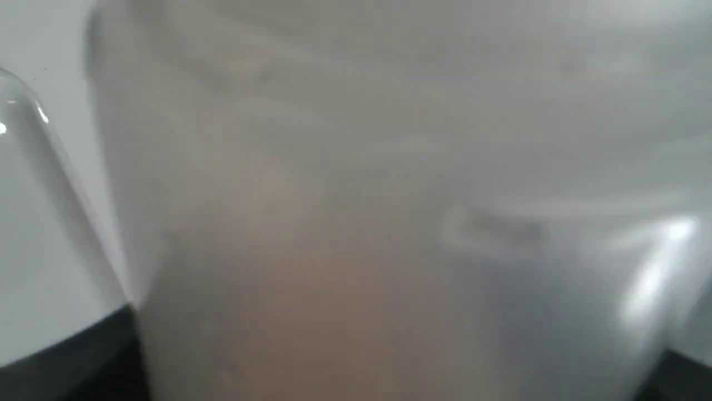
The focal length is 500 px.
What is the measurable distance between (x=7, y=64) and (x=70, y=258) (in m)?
0.12

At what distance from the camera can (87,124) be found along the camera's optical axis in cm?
33.2

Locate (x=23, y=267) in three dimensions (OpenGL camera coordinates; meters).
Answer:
(-0.188, -0.045, -0.283)

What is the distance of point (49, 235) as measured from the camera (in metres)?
0.30

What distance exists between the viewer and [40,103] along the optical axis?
0.31 m

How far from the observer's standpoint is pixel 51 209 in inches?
11.87

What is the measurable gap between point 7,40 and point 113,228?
12.9 cm

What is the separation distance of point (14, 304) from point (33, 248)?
33 millimetres

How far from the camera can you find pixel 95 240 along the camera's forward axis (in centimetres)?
32.2

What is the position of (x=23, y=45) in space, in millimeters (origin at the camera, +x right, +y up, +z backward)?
(-205, 88, -307)

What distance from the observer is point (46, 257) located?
0.29 metres

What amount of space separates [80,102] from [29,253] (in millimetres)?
104

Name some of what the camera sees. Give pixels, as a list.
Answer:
- squeeze bottle [389,222]

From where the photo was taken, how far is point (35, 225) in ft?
0.96

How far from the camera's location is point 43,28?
32.1 centimetres
